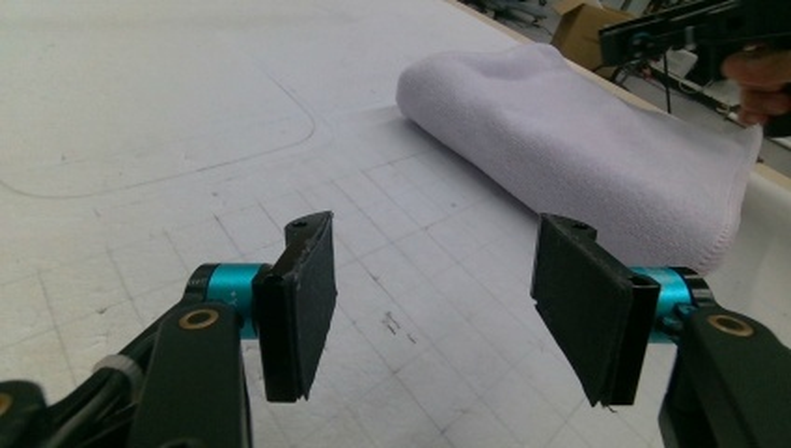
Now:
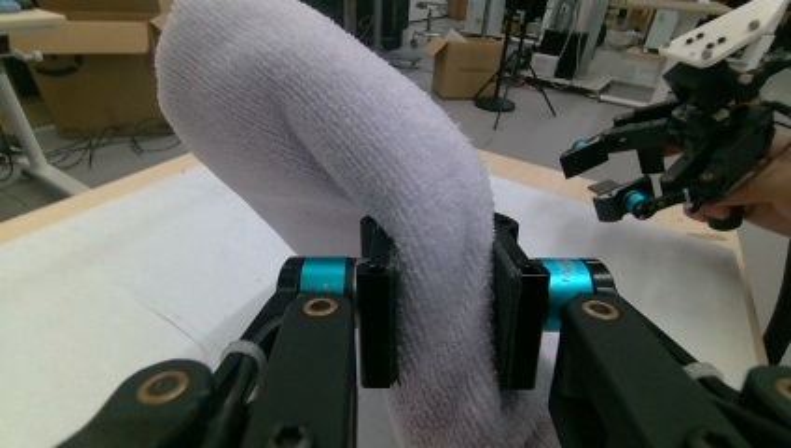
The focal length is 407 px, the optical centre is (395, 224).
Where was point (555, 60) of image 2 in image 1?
[693, 60]
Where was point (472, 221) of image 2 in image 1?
moved
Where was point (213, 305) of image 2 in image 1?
[325, 93]
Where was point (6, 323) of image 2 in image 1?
[142, 43]
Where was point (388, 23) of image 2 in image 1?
out of view
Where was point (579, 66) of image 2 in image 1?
[718, 73]
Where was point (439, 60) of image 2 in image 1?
[566, 22]
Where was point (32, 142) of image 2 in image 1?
out of view
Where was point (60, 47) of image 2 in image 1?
out of view
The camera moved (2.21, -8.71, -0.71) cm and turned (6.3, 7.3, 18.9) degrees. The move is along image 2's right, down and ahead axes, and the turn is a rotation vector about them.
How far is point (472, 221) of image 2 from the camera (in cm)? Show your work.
In image 1: it moved, so can't triangulate
Depth: about 9.1 cm
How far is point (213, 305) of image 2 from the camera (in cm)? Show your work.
In image 1: (325, 93)
Lens distortion: small
With the camera's turn undone = (325, 93) rotated by (-6.3, -7.3, -18.9) degrees = (241, 175)
Parallax in y = 175 - 305 = -130 px
Pixels from centre = 175 - 224 = -49 px
Depth = (focal length * move down - pixels from centre * move ahead) / parallax = (407 * (-8.71) - (-49) * (-0.71)) / (-130) = (-3544.97 - 34.79) / (-130) = -3579.76 / (-130) = 27.5 cm
